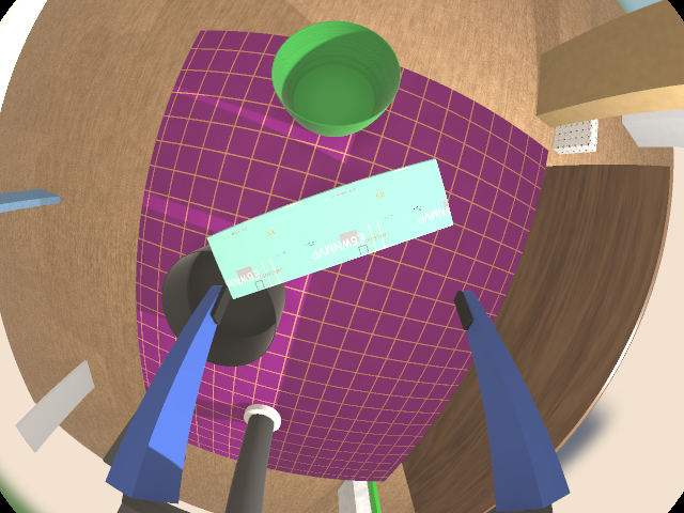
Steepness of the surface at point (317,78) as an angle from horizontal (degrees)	0°
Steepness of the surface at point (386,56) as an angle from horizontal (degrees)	88°
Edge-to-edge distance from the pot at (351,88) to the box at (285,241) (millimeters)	70 mm
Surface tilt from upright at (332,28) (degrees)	2°
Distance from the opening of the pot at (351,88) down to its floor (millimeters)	114 mm
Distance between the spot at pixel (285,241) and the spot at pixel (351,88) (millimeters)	338 mm
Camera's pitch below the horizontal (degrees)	76°
